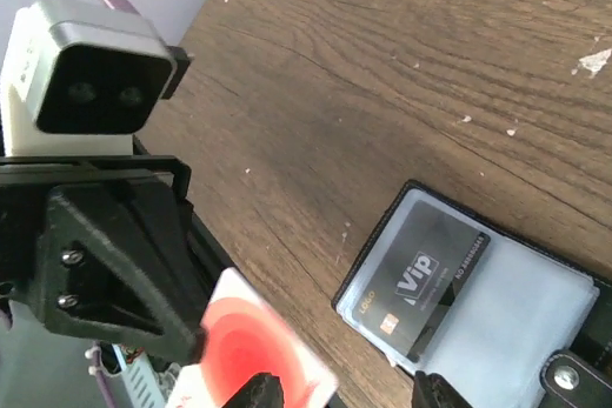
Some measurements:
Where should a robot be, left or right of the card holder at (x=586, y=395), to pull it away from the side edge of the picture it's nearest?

Left

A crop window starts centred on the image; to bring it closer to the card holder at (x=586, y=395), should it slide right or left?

Right

